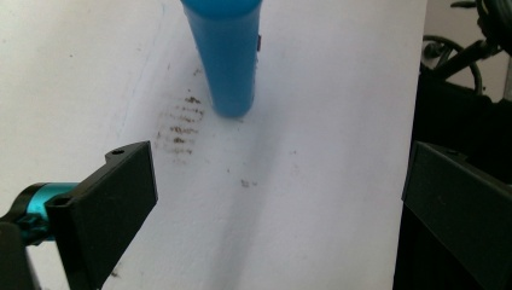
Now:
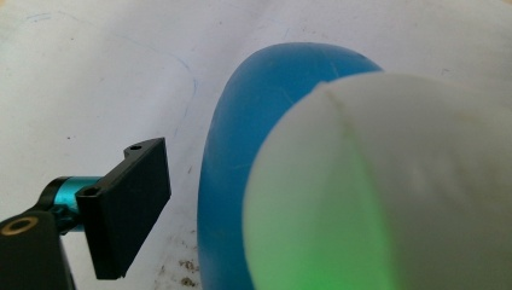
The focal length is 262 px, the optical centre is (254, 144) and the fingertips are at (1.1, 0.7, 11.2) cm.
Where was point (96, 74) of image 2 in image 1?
[83, 8]
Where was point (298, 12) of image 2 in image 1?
out of view
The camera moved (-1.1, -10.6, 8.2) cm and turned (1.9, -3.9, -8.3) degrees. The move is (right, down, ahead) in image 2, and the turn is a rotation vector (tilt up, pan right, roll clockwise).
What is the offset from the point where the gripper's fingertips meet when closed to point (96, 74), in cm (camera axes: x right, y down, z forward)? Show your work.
Same point in image 1: (83, 8)
Lens distortion: small
Without the rotation = (83, 8) rotated by (-1.9, 3.9, 8.3) degrees = (129, 3)
Parallax in y = 3 - 74 = -71 px
Pixels from centre = 3 - 144 = -141 px
Depth = (focal length · move down - pixels from centre · move ahead) / parallax = (262 · (-10.6) - (-141) · 8.2) / (-71) = (-2777.2 - (-1156.2)) / (-71) = -1621 / (-71) = 22.8 cm
Right of the camera ≈ -13.9 cm
Down from the camera ≈ -6.2 cm
Offset = (right, down, depth) - fingertips = (-13.9, -6.2, 22.8) - (1.1, 0.7, 11.2) = (-15.0, -6.9, 11.6) cm
Between the fingers? no
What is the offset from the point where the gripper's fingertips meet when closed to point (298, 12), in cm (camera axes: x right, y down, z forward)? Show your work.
Same point in image 1: out of view, so can't triangulate
Estimated depth ≈ 25.2 cm
Right of the camera = (x - centre x) · depth / focal length = (298 - 254) · 25.2 / 262 = 4.2 cm
Down from the camera = (y - centre y) · depth / focal length = (12 - 144) · 25.2 / 262 = -12.7 cm
Offset = (right, down, depth) - fingertips = (4.2, -12.7, 25.2) - (1.1, 0.7, 11.2) = (3.1, -13.4, 14.0) cm
Between the fingers? no
